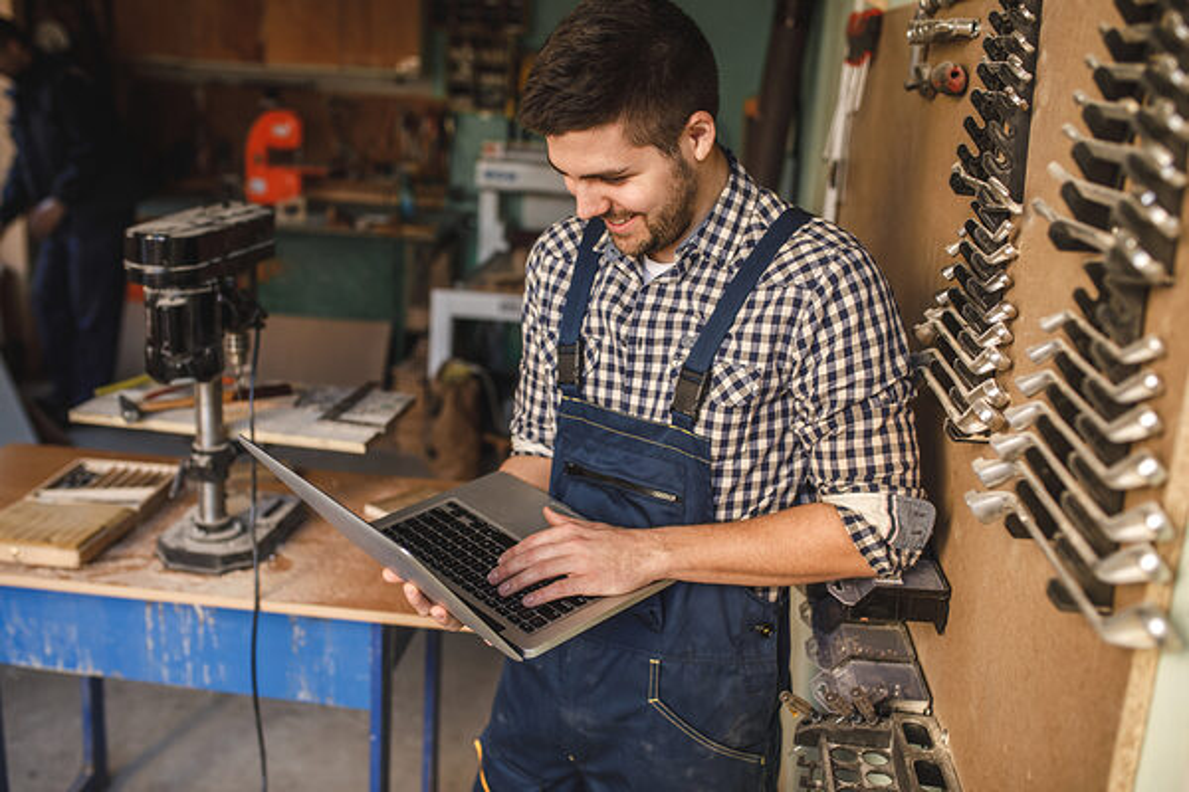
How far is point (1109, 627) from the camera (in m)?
0.724
